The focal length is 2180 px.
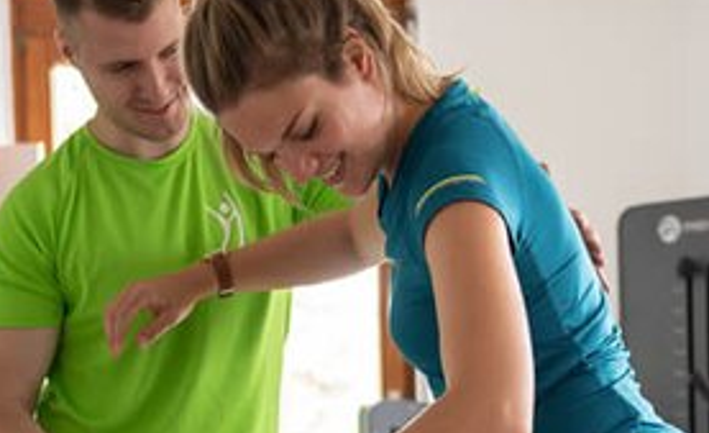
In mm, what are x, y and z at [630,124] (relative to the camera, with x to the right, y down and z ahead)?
(756, -252, 5933)

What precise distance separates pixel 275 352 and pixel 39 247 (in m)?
0.28

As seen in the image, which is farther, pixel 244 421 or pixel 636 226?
pixel 636 226

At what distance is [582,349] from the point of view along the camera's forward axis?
1.77 m

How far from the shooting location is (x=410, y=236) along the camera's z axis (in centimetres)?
176

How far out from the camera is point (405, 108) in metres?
1.80

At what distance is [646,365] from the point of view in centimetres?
523

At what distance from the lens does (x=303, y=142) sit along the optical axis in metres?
1.77

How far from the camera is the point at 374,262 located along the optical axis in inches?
85.6

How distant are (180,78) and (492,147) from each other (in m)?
0.62

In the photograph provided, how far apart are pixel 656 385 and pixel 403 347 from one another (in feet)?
11.2

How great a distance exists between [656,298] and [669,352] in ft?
0.46

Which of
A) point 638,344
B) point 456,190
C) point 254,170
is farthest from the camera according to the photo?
point 638,344

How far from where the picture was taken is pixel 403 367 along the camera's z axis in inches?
234

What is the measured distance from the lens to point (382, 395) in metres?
5.91

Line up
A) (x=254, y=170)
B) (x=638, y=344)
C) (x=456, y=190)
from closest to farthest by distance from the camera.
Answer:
(x=456, y=190), (x=254, y=170), (x=638, y=344)

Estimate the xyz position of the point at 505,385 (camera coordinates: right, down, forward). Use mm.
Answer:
(113, 126, 1622)

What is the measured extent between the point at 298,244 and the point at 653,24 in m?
3.91

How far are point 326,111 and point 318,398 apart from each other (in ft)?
13.9

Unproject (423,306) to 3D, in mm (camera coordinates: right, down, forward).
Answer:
(57, 73, 1780)

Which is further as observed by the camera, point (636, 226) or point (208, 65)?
point (636, 226)

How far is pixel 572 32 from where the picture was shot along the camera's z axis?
5922 mm

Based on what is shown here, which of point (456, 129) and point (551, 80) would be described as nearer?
point (456, 129)
